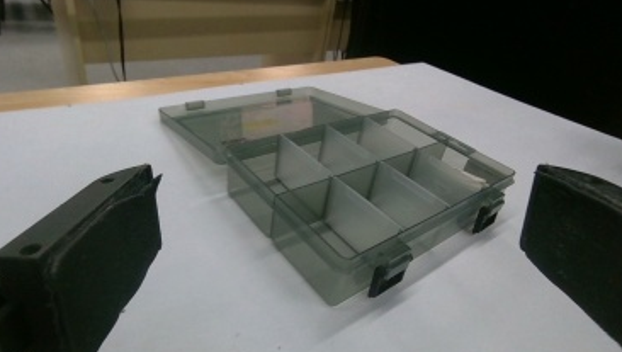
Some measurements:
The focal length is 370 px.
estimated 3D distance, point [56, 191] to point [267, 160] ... 155 mm
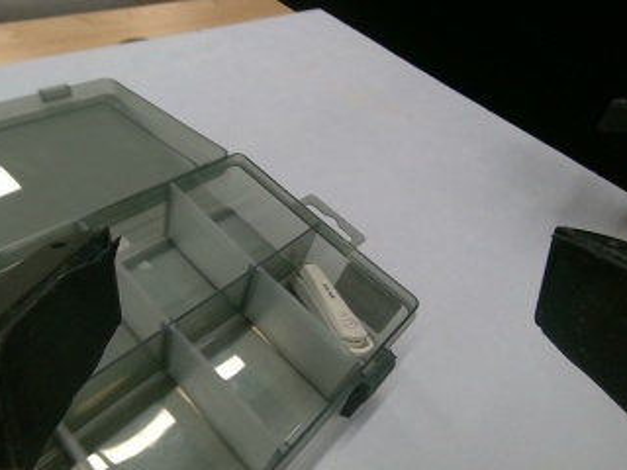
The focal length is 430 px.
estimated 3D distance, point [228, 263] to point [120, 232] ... 74 mm
